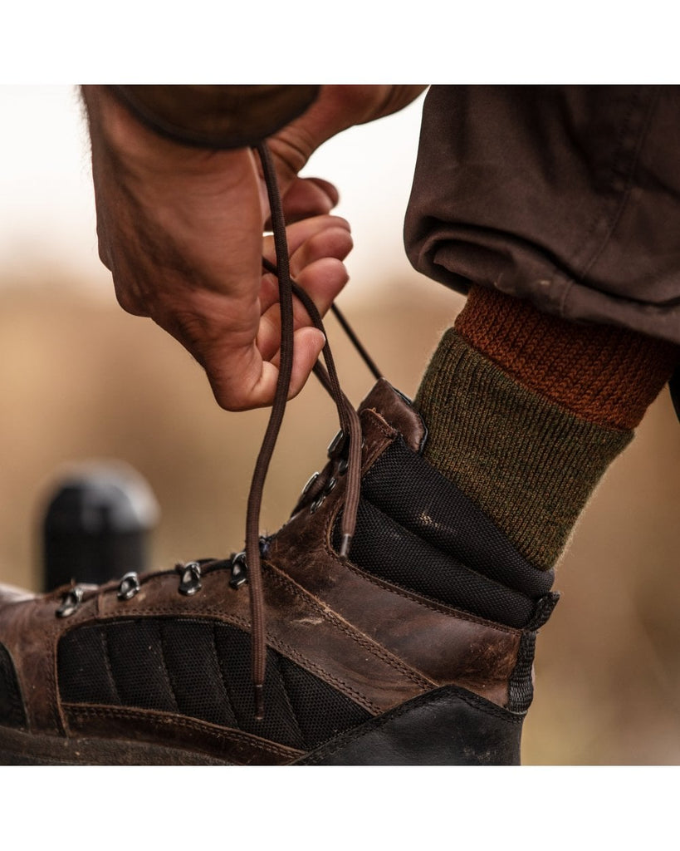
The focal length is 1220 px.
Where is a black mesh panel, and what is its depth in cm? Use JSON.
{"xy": [201, 679], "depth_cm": 61.3}
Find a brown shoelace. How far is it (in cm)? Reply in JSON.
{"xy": [276, 423], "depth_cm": 57.6}
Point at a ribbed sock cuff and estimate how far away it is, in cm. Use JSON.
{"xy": [511, 448], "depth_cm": 58.5}
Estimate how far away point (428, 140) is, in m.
0.579
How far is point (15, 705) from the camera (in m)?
0.645
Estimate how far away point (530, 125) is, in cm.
54.1
